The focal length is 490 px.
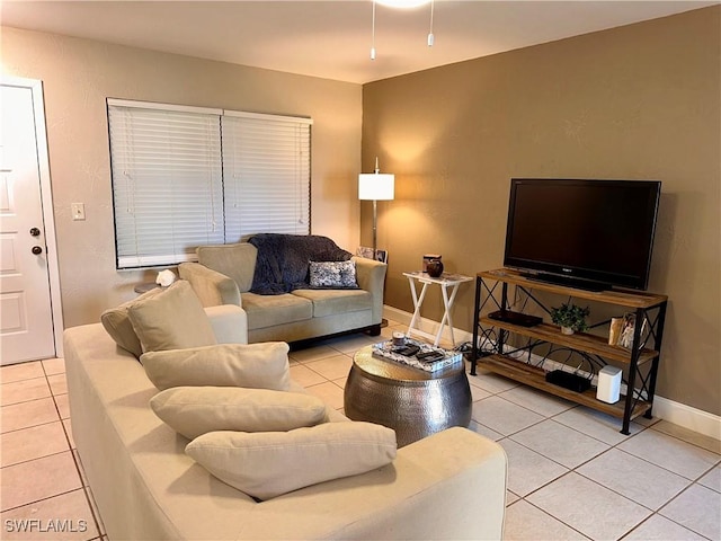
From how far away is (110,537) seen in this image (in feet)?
5.73

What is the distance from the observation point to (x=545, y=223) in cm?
341

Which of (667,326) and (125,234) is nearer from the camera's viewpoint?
(667,326)

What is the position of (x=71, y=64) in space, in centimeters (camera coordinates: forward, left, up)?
(364, 214, 152)

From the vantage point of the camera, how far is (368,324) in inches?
175

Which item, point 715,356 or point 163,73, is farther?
point 163,73

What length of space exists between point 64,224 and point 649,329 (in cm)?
420

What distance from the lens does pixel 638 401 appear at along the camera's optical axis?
3125mm

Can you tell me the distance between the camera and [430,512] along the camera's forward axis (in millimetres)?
1218

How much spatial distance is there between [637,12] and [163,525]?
134 inches

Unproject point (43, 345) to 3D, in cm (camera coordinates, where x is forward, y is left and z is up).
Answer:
(384, 248, -58)

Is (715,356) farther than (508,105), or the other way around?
(508,105)

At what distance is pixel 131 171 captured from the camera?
158 inches

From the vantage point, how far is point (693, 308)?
9.58 feet

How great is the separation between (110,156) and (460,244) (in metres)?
2.98

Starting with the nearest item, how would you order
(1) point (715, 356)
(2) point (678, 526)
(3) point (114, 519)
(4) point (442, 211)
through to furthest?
1. (3) point (114, 519)
2. (2) point (678, 526)
3. (1) point (715, 356)
4. (4) point (442, 211)

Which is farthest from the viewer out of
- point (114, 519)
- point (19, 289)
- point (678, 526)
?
point (19, 289)

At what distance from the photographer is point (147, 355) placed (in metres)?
1.61

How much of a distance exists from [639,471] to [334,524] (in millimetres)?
2140

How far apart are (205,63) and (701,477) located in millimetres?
4503

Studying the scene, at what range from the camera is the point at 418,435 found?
245 cm

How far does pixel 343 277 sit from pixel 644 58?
2747 mm

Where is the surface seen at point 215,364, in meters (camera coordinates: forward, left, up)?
(1.57, 0.46, -0.30)
